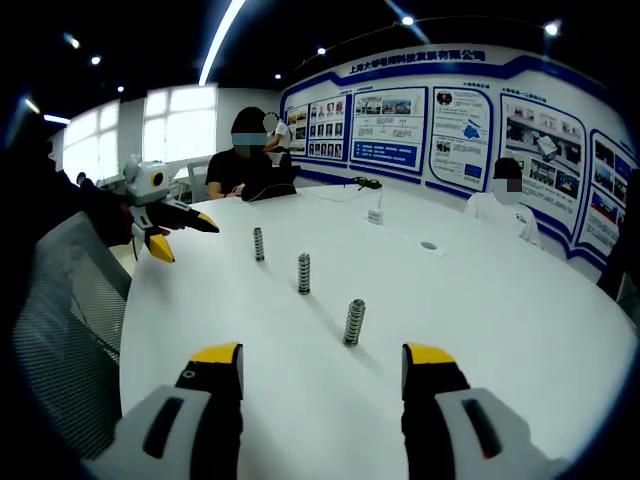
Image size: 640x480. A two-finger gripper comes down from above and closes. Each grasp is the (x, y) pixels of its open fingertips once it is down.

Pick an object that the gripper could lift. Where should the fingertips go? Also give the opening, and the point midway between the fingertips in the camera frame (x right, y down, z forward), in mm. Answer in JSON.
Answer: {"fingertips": [[289, 274], [318, 277]], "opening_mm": 38, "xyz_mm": [-25, 38, 272]}

